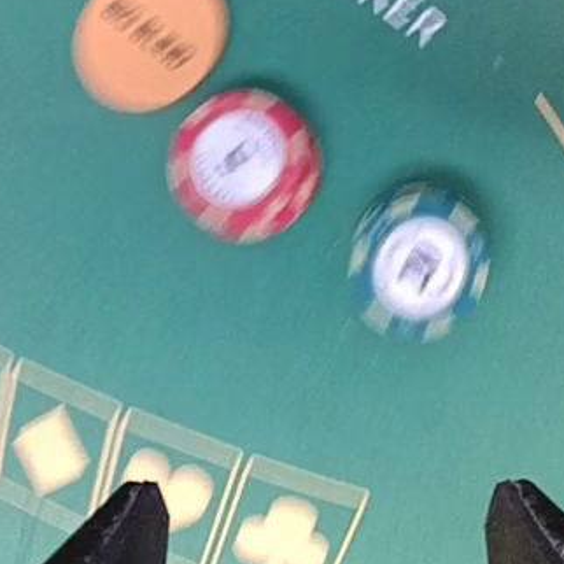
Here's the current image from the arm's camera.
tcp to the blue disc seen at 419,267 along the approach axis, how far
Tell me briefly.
Estimated 3.4 in.

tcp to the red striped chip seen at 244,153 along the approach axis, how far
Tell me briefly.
Estimated 4.1 in.

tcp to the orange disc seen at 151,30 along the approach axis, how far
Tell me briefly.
Estimated 5.1 in.

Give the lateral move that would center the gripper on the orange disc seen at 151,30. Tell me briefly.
2.2 in to the left to line up with the orange disc seen at 151,30.

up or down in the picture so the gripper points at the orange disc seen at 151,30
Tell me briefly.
Up, as the camera sees it.

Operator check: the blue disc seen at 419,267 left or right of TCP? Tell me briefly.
From what I can see, right.

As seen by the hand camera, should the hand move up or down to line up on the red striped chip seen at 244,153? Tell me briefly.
Direction: up.

